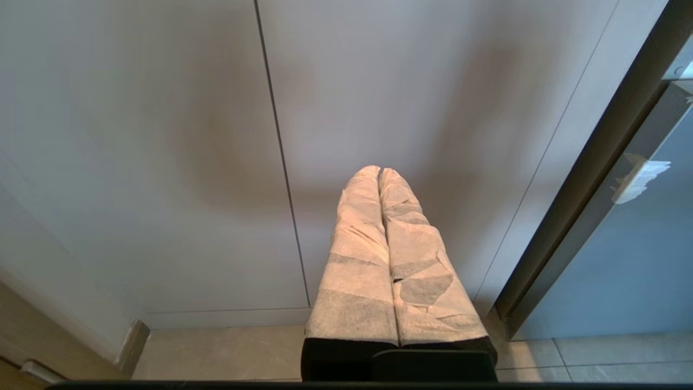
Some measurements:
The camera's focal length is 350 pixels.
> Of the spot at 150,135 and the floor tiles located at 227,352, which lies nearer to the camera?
the spot at 150,135
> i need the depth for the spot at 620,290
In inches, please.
31.9 in
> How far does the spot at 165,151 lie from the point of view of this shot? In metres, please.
0.539 m
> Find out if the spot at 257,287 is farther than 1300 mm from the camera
no
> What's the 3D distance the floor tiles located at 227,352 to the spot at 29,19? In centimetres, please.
83.6 cm
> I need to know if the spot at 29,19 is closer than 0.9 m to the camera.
yes
